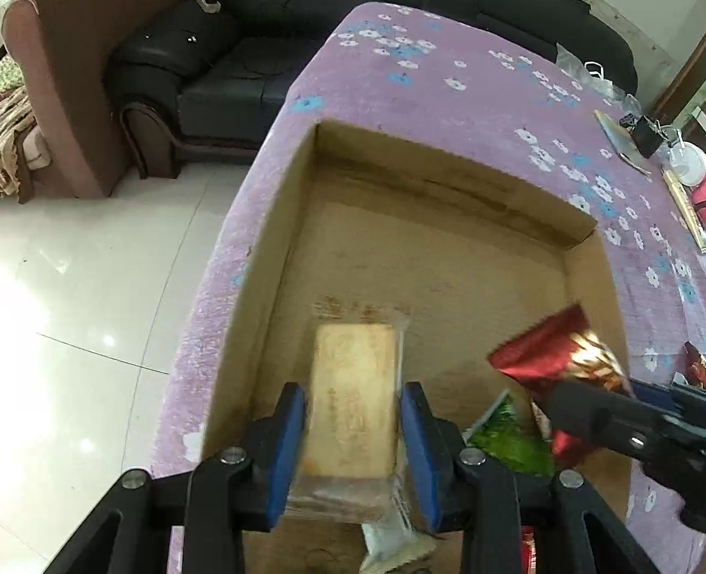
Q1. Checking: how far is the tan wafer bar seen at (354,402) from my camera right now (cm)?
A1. 12.2 cm.

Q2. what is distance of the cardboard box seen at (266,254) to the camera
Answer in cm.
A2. 13.4 cm.

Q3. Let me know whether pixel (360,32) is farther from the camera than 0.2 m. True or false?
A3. True.

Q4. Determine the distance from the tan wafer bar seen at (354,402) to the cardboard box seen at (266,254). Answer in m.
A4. 0.068 m.

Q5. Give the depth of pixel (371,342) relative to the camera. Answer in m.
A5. 0.133 m.

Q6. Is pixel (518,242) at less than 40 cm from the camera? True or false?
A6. True.

